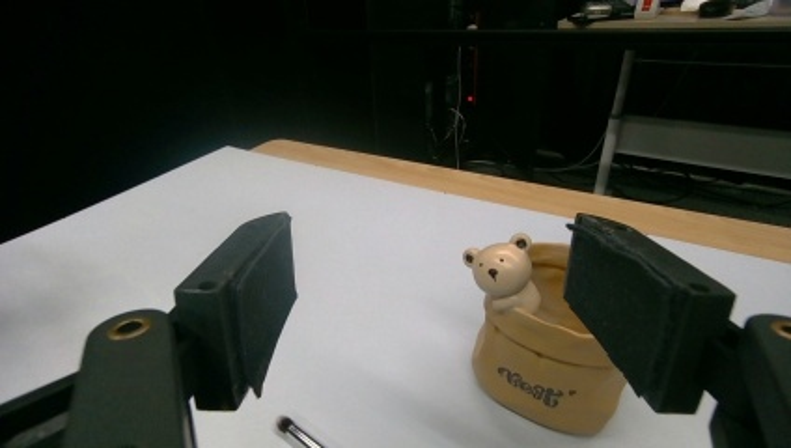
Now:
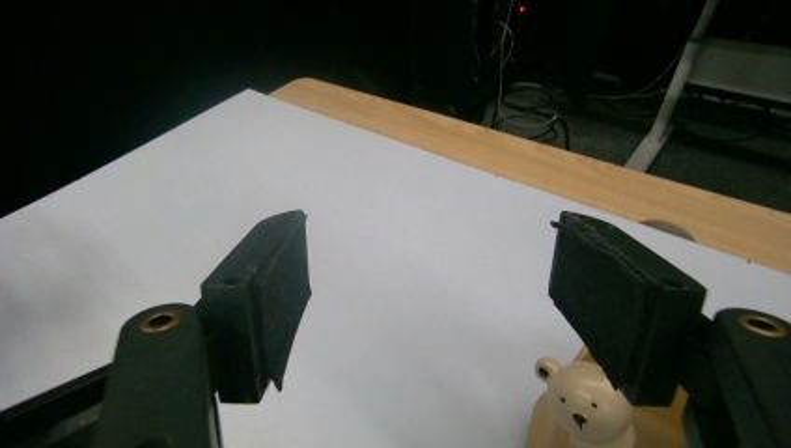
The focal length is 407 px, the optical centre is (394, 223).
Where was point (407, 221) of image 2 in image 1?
[371, 228]
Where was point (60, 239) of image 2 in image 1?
[47, 262]
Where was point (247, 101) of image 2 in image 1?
[227, 155]
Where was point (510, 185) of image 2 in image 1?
[457, 199]
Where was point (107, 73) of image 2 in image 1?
[91, 145]
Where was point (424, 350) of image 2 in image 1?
[388, 314]
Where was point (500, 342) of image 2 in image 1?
[453, 304]
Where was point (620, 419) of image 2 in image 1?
[523, 270]
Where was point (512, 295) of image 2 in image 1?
[461, 272]
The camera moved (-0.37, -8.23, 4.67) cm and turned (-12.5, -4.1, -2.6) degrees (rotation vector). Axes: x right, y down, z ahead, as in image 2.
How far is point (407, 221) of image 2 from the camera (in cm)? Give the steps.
Same point in image 1: (371, 228)
Lens distortion: small
With the camera's turn undone = (371, 228) rotated by (12.5, 4.1, 2.6) degrees = (402, 138)
Shift in y = 138 - 221 = -83 px
Pixels from centre = 138 - 223 = -85 px
Depth = (focal length * move down - pixels from centre * move ahead) / shift = (407 * (-8.23) - (-85) * 4.67) / (-83) = (-3349.61 - (-396.95)) / (-83) = -2952.66 / (-83) = 35.6 cm
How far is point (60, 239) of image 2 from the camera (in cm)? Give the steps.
Same point in image 1: (47, 262)
Lens distortion: small
With the camera's turn undone = (47, 262) rotated by (12.5, 4.1, 2.6) degrees = (93, 159)
Shift in y = 159 - 239 = -80 px
Pixels from centre = 159 - 223 = -64 px
Depth = (focal length * move down - pixels from centre * move ahead) / shift = (407 * (-8.23) - (-64) * 4.67) / (-80) = (-3349.61 - (-298.88)) / (-80) = -3050.73 / (-80) = 38.1 cm
